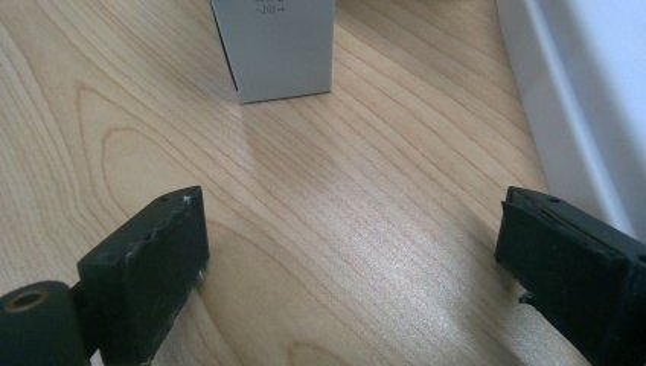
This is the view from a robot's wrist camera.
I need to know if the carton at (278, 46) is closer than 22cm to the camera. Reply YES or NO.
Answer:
YES
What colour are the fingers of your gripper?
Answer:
They are black.
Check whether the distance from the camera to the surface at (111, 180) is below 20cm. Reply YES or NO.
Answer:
YES
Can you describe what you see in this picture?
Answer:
Two black gripper fingers are open over a light wood-grain surface, with a small grey box at the top and a smooth white object along the right side.
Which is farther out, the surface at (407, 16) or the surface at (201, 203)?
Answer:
The surface at (407, 16)
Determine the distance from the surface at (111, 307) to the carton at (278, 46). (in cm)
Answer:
8.8cm
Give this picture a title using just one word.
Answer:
Tabletop
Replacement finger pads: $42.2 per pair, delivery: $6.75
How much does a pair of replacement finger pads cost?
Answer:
A pair costs $42.2.
